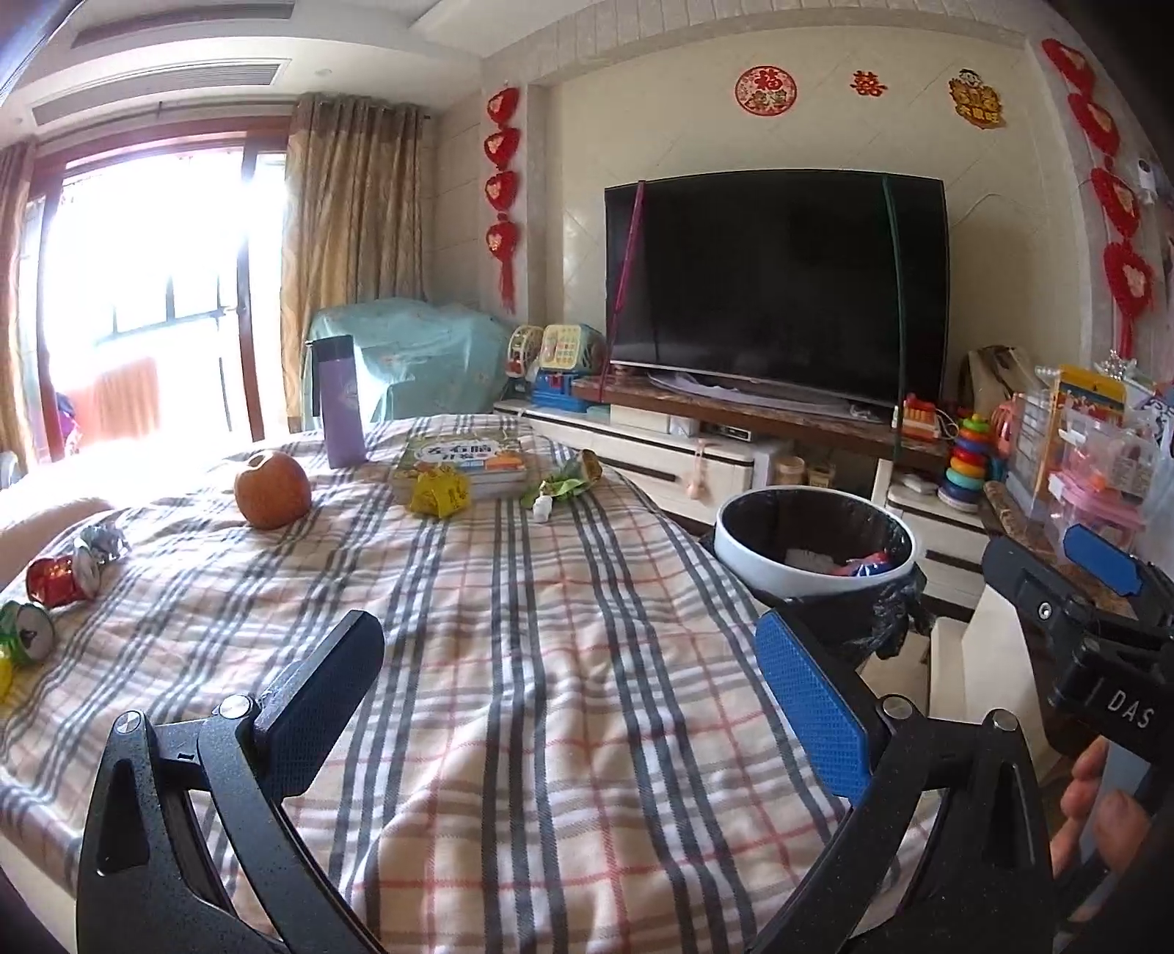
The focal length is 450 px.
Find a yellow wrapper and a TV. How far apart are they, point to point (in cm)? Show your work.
Yellow wrapper: pixel (439, 494), depth ≈ 44.8 cm
TV: pixel (771, 287), depth ≈ 121.0 cm
Difference in the image plane ≈ 98.6 cm
Depth difference = 121.0 − 44.8 = 76.2 cm
Distance = √(difference in the image plane² + depth difference²) = √(98.6² + 76.2²) = 124.6 cm
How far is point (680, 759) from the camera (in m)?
0.19
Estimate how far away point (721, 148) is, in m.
1.28
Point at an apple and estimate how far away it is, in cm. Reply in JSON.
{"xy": [272, 490], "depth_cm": 41.9}
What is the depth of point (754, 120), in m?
1.15
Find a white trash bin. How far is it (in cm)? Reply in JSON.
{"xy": [736, 547], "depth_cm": 34.6}
